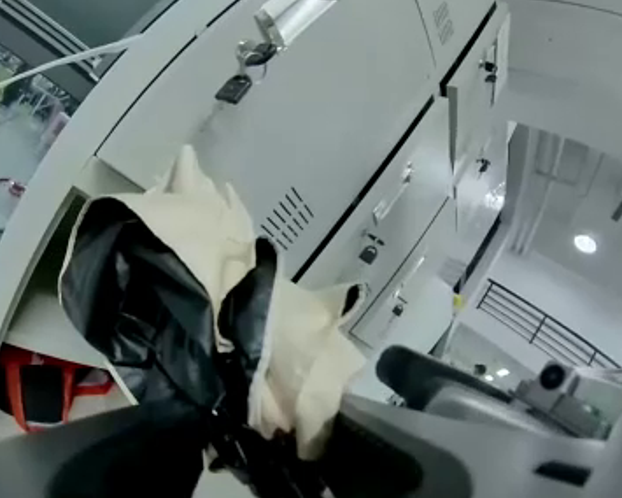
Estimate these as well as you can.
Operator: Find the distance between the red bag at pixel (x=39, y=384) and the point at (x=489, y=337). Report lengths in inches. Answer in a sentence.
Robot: My estimate is 277.4 inches.
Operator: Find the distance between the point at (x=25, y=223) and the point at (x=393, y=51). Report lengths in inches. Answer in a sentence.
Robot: My estimate is 17.7 inches.
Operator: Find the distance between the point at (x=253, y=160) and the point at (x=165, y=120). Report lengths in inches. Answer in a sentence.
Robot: My estimate is 3.6 inches.
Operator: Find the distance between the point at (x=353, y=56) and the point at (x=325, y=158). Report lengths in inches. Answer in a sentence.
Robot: My estimate is 4.8 inches.
